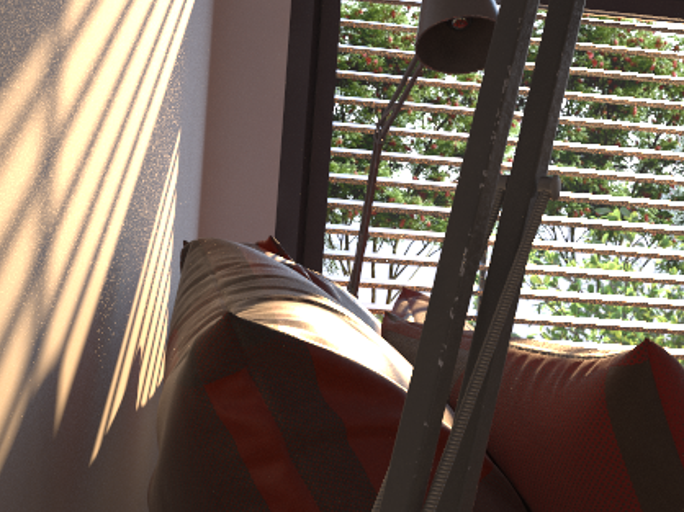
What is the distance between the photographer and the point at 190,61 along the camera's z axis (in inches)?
113

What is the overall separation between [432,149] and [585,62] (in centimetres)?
49

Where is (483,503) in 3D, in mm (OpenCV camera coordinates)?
(123, 216, 1254)

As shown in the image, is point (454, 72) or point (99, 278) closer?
point (99, 278)

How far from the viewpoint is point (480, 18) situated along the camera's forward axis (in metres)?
2.99

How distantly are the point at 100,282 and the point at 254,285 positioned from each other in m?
0.17

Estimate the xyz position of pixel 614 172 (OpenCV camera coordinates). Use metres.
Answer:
(0.76, -0.23, 4.00)

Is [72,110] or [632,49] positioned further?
[632,49]

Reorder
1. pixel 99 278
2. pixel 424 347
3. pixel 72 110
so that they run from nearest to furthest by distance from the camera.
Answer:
1. pixel 424 347
2. pixel 72 110
3. pixel 99 278

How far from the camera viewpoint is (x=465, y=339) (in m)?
1.60

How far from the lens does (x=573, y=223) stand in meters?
3.99

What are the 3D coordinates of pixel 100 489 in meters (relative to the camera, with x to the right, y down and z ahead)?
(-0.27, 0.27, 1.67)

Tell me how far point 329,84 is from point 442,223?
1.58 ft

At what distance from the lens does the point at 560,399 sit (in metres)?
1.27

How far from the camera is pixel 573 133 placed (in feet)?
13.1

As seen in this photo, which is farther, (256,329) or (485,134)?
(256,329)

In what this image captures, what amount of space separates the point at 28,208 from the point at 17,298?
66 millimetres

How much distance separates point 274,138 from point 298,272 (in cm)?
202

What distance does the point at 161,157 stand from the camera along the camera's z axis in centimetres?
226

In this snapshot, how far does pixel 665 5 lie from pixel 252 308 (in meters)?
2.88

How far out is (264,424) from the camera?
1091mm

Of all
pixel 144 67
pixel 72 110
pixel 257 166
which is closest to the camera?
pixel 72 110

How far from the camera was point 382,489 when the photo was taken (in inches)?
17.9
